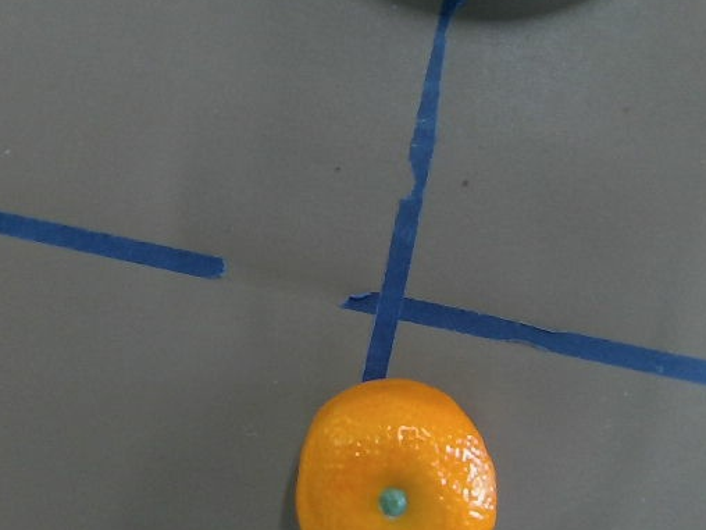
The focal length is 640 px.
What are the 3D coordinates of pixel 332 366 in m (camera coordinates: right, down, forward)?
(-0.008, 0.043, 0.273)

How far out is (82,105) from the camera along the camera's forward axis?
0.285m

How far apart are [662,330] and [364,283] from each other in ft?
0.411

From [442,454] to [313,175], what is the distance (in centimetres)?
12.7

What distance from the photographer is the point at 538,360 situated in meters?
0.267

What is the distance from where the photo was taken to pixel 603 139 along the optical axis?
0.269 meters

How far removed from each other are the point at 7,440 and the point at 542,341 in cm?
23.3

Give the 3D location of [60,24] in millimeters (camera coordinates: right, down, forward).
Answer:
(-131, -108, 287)

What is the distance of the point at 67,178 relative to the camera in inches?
11.19

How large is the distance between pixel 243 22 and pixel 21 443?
0.206 metres

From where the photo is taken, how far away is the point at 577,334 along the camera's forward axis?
10.50 inches

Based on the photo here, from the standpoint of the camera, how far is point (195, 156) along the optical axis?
281 millimetres

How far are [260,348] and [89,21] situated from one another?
0.165m

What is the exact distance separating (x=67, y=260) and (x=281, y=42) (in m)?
0.134

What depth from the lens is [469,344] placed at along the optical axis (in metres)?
0.269

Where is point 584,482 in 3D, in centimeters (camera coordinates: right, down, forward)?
(9.5, 8.9, 26.5)

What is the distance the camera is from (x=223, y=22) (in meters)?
0.282

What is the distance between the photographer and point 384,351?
0.891 feet
